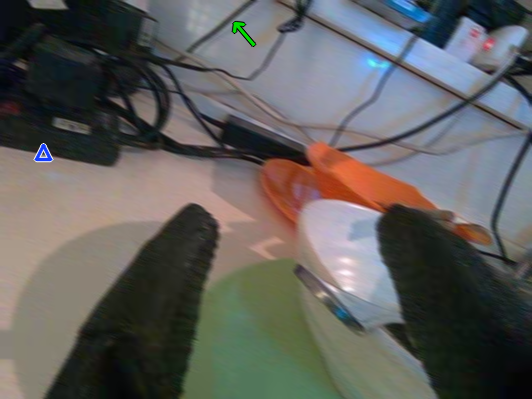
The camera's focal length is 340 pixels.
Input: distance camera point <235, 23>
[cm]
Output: 47.3 centimeters.
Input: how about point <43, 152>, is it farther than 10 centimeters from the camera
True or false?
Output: True.
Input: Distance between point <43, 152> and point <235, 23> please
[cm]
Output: 33.1 centimeters.
